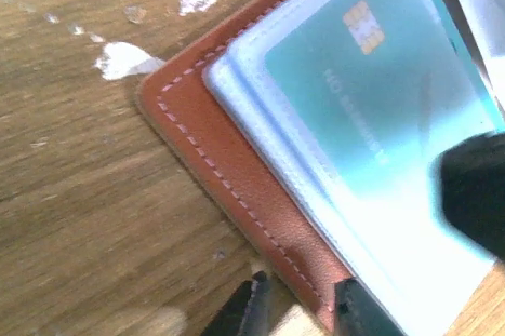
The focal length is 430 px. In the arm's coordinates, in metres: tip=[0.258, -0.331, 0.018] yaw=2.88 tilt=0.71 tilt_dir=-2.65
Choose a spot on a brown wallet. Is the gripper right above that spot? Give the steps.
Brown wallet: pixel (176, 102)
Going straight down, the gripper lands at: (291, 301)
Offset right in the picture ≈ -0.026 m
Offset up in the picture ≈ 0.045 m
Picture right, in the arm's axes = (cos(yaw), sin(yaw)) = (cos(2.88), sin(2.88)) = (-0.966, 0.259)
Picture up, in the arm's axes = (-sin(yaw), cos(yaw)) = (-0.259, -0.966)
Move = offset right × picture right + offset up × picture up = -0.026 × (-0.966, 0.259) + 0.045 × (-0.259, -0.966) = (0.013, -0.050) m
New position = tip + move = (0.258, -0.331) + (0.013, -0.050) = (0.271, -0.381) m
Length of the move = √(0.013² + (-0.050)²) = 0.052 m
Lined up (within 0.02 m)? 0.052 ≥ 0.02, so no
